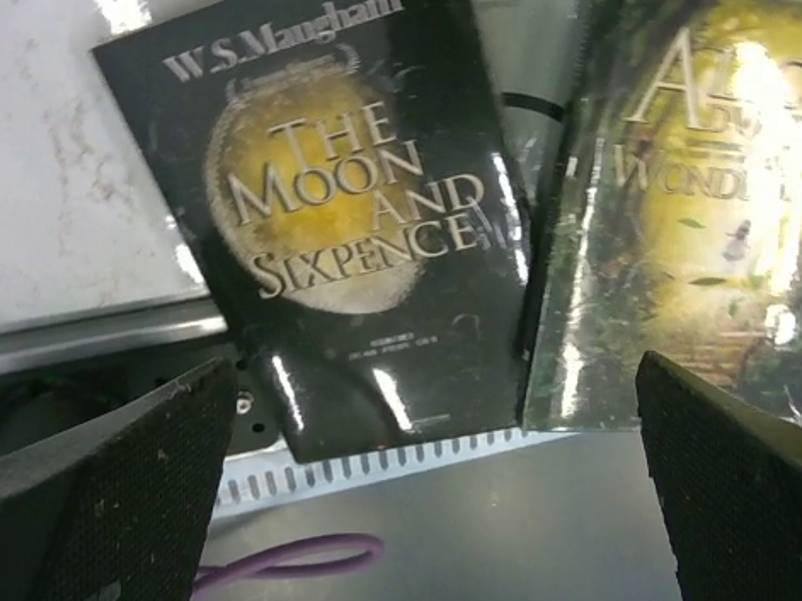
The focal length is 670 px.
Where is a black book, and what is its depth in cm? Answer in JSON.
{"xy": [312, 116], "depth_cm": 26.4}
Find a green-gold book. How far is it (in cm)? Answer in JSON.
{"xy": [765, 14], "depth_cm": 24.5}
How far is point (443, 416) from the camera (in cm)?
32.1
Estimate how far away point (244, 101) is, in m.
0.26
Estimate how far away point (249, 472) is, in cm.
37.4
